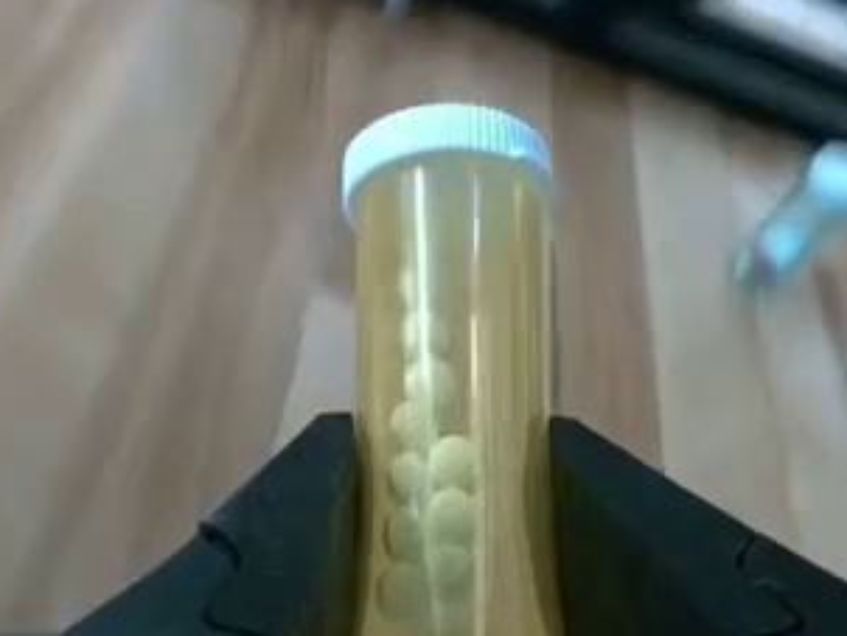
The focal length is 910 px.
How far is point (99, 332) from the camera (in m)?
0.272
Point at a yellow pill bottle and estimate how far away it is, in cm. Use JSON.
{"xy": [444, 166], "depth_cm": 11.3}
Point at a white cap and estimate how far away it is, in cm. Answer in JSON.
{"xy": [842, 180], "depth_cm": 34.9}
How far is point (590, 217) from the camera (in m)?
0.383
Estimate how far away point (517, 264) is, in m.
0.110
